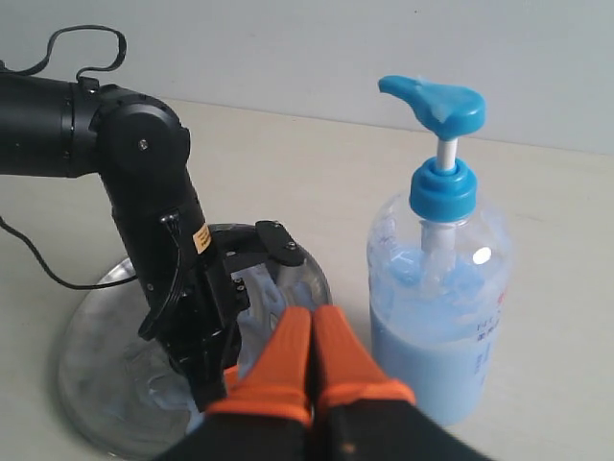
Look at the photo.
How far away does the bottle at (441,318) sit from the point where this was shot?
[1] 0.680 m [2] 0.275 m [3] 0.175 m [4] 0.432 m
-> [2] 0.275 m
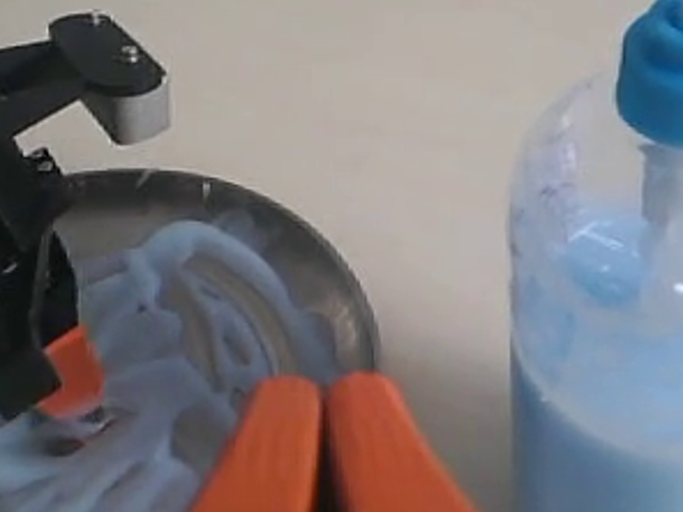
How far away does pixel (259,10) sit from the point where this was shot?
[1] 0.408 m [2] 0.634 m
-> [2] 0.634 m
